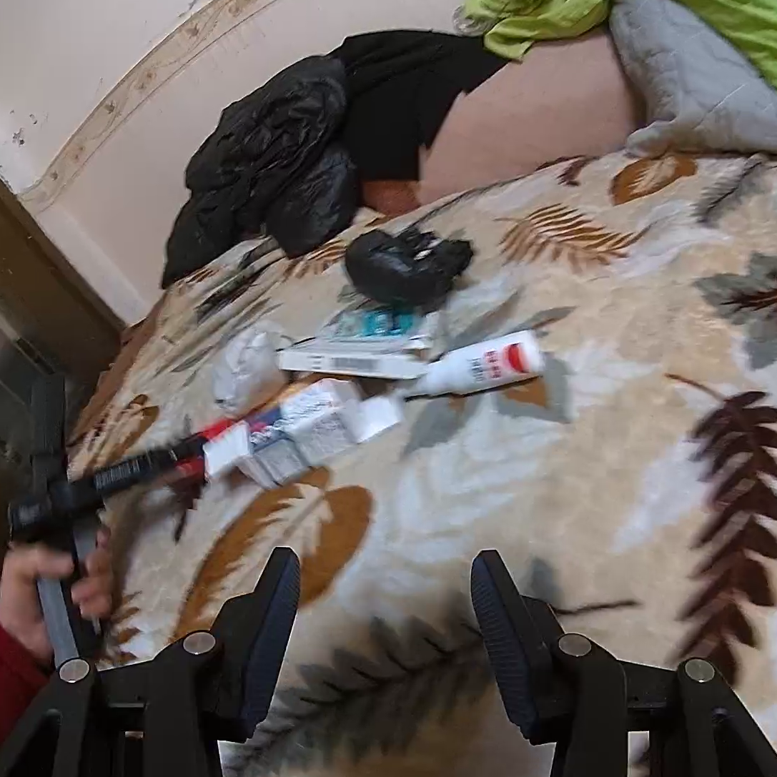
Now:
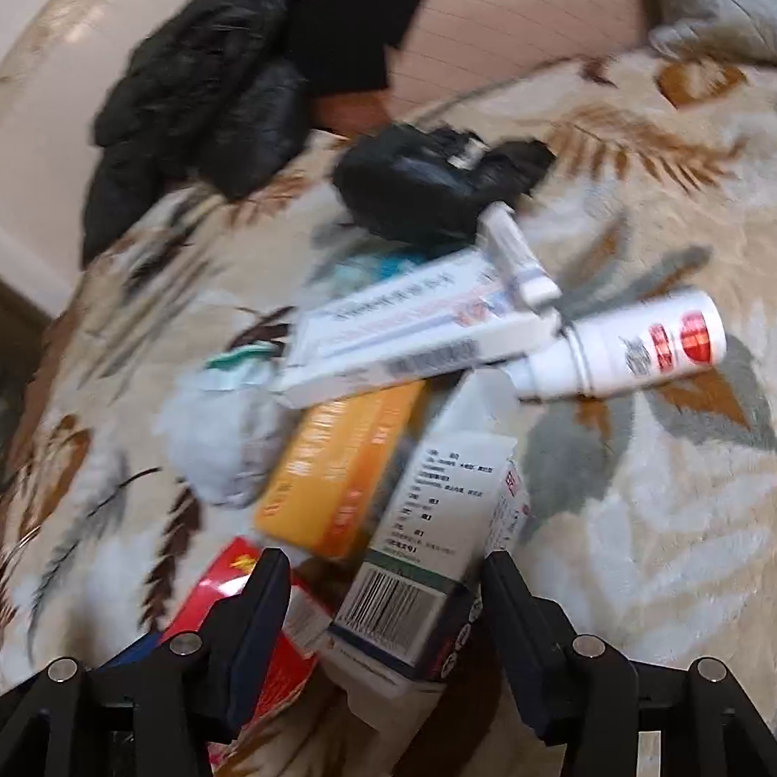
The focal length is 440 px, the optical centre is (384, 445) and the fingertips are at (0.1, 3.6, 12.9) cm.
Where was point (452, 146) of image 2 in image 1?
[419, 243]
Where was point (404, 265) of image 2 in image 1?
[380, 318]
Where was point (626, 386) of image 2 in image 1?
[478, 388]
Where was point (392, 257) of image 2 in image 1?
[375, 312]
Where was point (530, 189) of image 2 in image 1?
[461, 273]
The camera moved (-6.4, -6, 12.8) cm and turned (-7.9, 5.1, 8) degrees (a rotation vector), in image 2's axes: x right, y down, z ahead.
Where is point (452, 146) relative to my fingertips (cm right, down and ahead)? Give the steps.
In image 1: (419, 243)
Lens distortion: too large to triangulate
Estimated depth ≈ 17.6 cm
Right of the camera ≈ 3.3 cm
Down from the camera ≈ -14.5 cm
Offset = (right, down, depth) - fingertips = (3.3, -14.5, 17.6) - (0.1, 3.6, 12.9) = (3.2, -18.1, 4.7) cm
Would the fingertips close on that exact spot? no
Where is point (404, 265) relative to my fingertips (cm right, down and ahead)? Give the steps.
In image 1: (380, 318)
Lens distortion: small
With the camera's turn undone = (380, 318) rotated by (7.9, -5.1, -8) degrees = (316, 253)
Shift in x = 316 - 404 = -88 px
Pixels from centre = 316 - 384 = -68 px
Depth = (focal length * move right - pixels from centre * move ahead) / shift = (440 * (-6.4) - (-68) * 12.8) / (-88) = (-2816 - (-870.4)) / (-88) = -1945.6 / (-88) = 22.1 cm
Right of the camera ≈ 1.1 cm
Down from the camera ≈ -9.6 cm
Offset = (right, down, depth) - fingertips = (1.1, -9.6, 22.1) - (0.1, 3.6, 12.9) = (1.0, -13.2, 9.2) cm
Would the fingertips close on that exact spot? no
